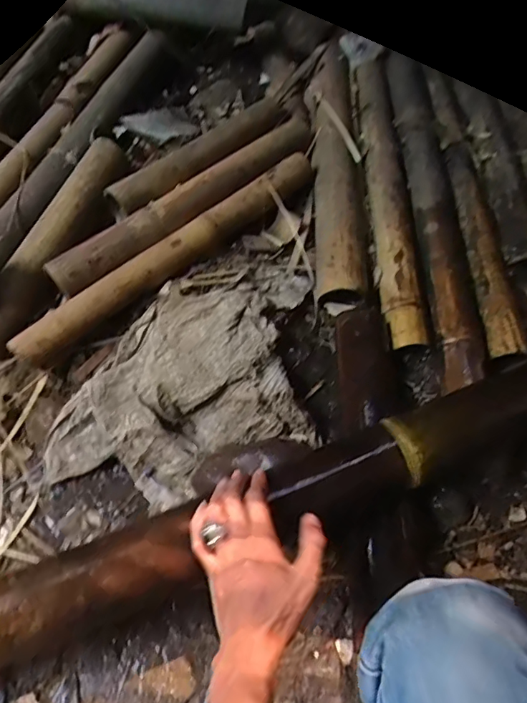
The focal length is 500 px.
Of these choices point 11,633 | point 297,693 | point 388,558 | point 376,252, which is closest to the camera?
point 11,633

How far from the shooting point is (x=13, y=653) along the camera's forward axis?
0.46m

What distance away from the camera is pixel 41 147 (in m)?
0.87

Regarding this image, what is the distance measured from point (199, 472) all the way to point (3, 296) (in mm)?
396

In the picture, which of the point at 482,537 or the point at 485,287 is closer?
the point at 482,537

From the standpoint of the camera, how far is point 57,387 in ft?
2.44

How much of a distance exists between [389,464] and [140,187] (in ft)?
1.91

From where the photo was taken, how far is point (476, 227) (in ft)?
2.66

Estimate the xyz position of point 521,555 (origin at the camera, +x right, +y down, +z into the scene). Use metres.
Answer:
(0.339, 0.268, 0.656)

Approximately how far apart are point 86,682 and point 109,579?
19.5 centimetres

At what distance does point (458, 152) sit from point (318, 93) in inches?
11.38

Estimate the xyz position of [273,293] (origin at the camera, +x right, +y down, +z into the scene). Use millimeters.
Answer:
(15, -89, 767)

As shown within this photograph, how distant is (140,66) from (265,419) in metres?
0.75

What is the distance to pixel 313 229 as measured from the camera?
0.86 meters

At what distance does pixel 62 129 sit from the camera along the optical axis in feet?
2.94

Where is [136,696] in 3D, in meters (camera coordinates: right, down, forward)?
(-0.143, 0.388, 0.563)

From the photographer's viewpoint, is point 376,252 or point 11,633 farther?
point 376,252

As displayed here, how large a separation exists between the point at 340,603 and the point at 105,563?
29.4 cm

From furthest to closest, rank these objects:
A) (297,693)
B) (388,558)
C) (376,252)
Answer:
1. (376,252)
2. (388,558)
3. (297,693)

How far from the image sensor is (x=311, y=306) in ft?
2.52

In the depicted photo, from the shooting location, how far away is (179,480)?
71.8 centimetres

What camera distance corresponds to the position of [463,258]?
779 mm

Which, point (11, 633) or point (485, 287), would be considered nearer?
point (11, 633)
